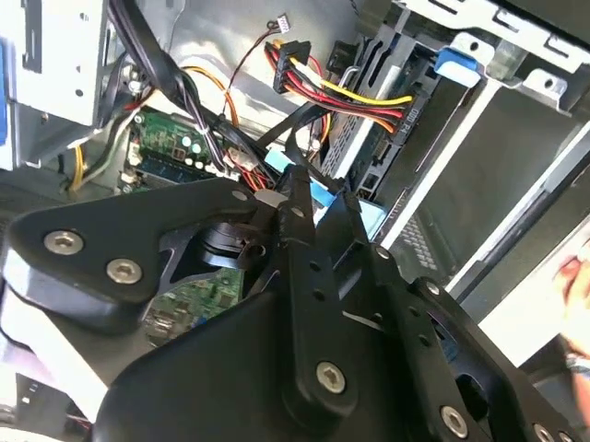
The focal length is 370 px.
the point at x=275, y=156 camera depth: 15.8 cm
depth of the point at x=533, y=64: 14.4 cm
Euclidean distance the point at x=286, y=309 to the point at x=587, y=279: 41.2 cm
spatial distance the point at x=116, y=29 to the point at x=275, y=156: 10.1 cm
